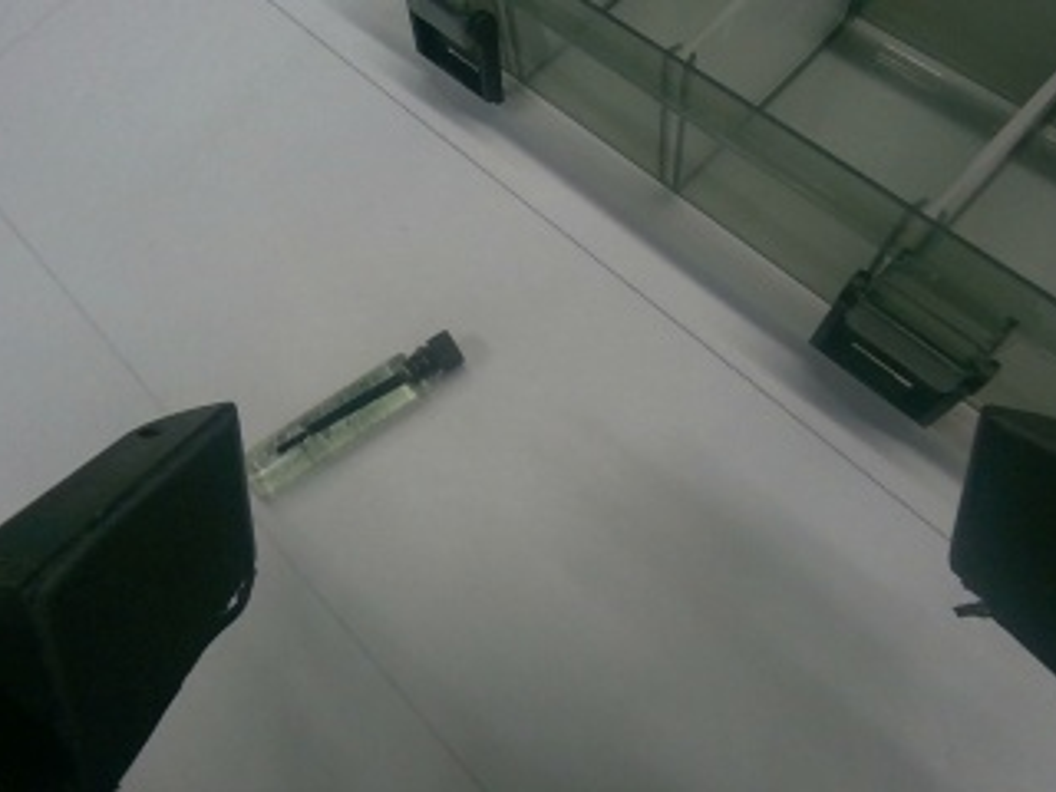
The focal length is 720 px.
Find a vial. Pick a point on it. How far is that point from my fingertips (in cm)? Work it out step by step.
Where the fingertips would meet: pixel (586, 437), depth ≈ 11.2 cm
Vial: pixel (358, 410), depth ≈ 15.1 cm
Forward = object depth - fingertip depth = 15.1 - 11.2 = 3.9 cm
Right of the fingertips ≈ -4.5 cm
Down from the fingertips ≈ -0.3 cm
Distance = √(forward² + right² + down²) = √(3.9² + (-4.5)² + (-0.3)²) = 6.0 cm
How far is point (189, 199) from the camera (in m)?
0.18
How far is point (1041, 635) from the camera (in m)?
0.08
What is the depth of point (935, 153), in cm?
15.5
